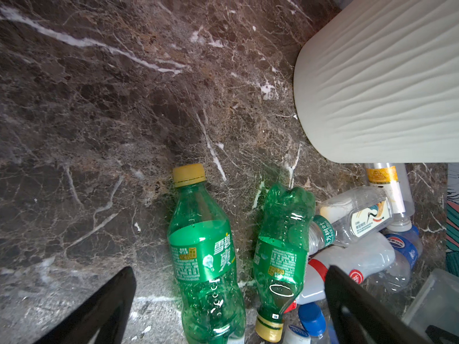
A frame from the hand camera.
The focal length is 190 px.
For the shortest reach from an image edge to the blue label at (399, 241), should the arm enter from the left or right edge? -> right
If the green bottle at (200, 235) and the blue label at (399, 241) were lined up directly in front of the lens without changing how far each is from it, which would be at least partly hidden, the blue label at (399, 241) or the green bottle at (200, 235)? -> the blue label
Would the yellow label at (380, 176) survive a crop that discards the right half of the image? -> no
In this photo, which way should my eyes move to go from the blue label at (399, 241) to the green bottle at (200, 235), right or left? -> left
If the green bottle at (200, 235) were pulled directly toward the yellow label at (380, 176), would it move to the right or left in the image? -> right
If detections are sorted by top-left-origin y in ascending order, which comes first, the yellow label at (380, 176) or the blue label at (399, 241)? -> the yellow label
